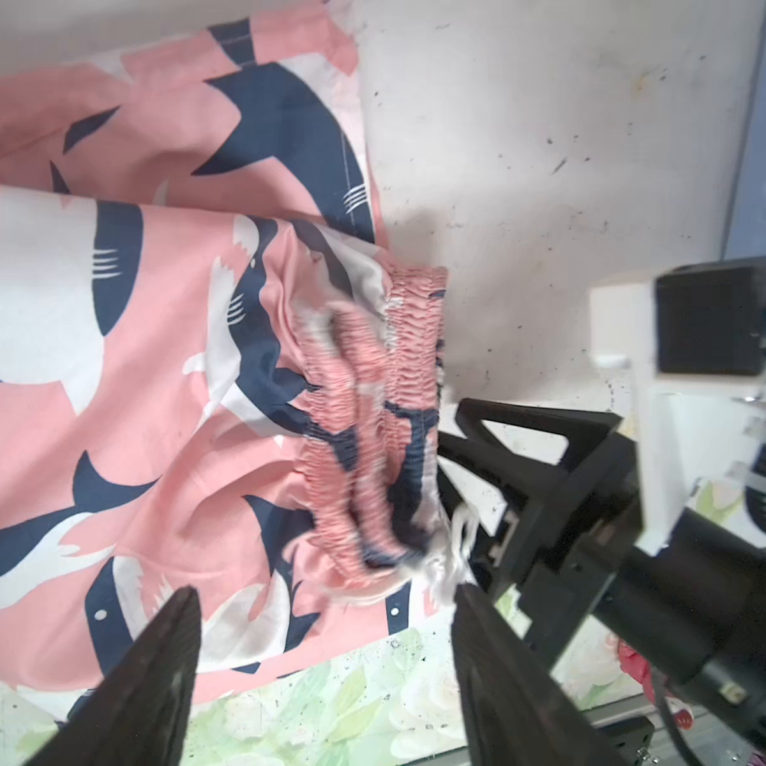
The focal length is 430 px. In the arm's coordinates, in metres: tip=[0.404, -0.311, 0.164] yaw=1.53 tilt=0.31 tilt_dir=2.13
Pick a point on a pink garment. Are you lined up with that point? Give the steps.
Pink garment: pixel (142, 387)
Going straight down, the gripper lands at: (262, 414)
Error right in the image: about -0.046 m
Error up in the image: about 0.023 m
Image right, in the arm's axes = (cos(yaw), sin(yaw)) = (cos(1.53), sin(1.53)) = (0.041, 0.999)
Image up, in the arm's axes = (-sin(yaw), cos(yaw)) = (-0.999, 0.041)
Move = error right * image right + error up * image up = -0.046 * (0.041, 0.999) + 0.023 * (-0.999, 0.041) = (-0.025, -0.045) m
New position = tip + move = (0.404, -0.311) + (-0.025, -0.045) = (0.379, -0.356) m
Length of the move = sqrt((-0.025)^2 + (-0.045)^2) = 0.051 m
Lined up (within 0.02 m)? 0.051 >= 0.02, so no
